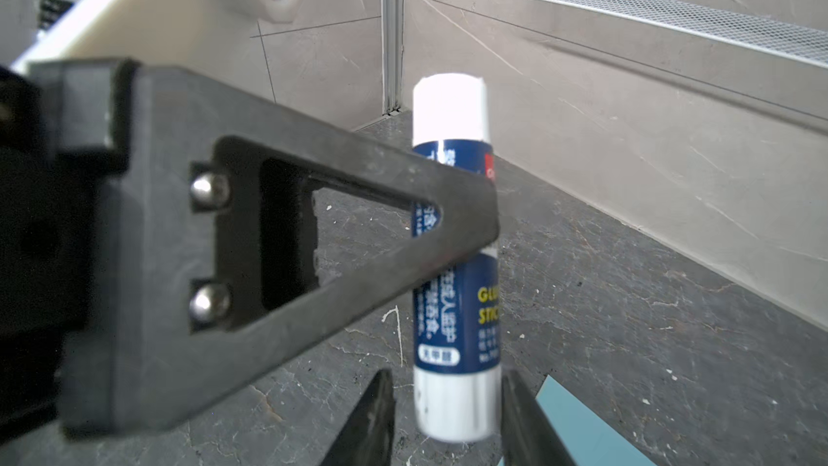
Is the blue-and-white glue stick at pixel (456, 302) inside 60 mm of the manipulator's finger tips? yes
